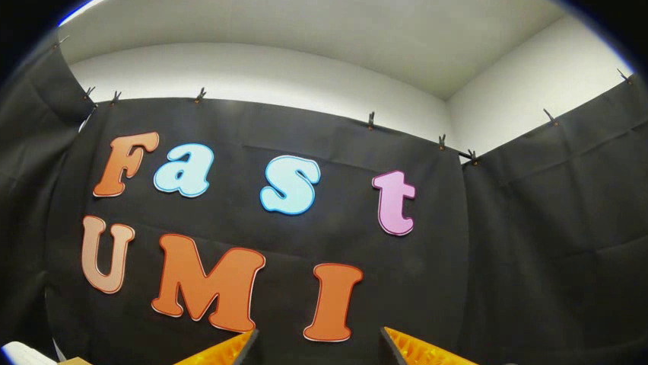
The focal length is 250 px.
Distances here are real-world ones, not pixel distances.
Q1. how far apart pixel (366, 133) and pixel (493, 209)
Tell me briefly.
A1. The straight-line distance between pixel (366, 133) and pixel (493, 209) is 69.6 centimeters.

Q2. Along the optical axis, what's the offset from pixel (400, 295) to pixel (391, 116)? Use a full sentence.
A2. How much farther pixel (391, 116) is than pixel (400, 295) from the camera: 109.9 centimeters.

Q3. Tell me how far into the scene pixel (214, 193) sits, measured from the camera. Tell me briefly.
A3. Pixel (214, 193) has a depth from the camera of 78.8 centimeters.

